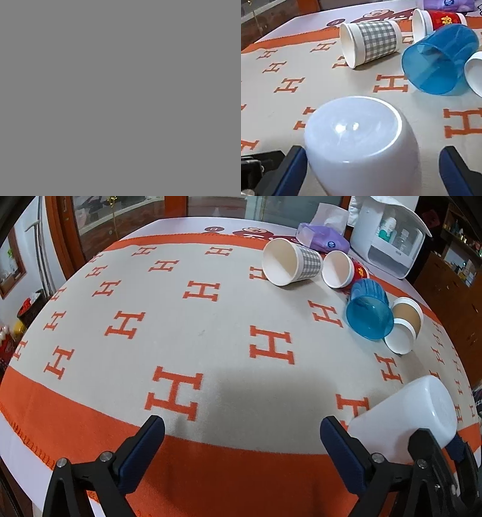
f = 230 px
more distant: the surface at x=291, y=63 or the white plastic cup at x=368, y=167 = the surface at x=291, y=63
more distant: the surface at x=470, y=23 or the surface at x=391, y=179 = the surface at x=470, y=23
more distant: the surface at x=407, y=72 or the surface at x=408, y=133 = the surface at x=407, y=72
more distant: the surface at x=296, y=109 or the surface at x=342, y=31 = the surface at x=342, y=31
Euclidean distance the white plastic cup at x=368, y=167 to the surface at x=470, y=23 = 43.4 centimetres
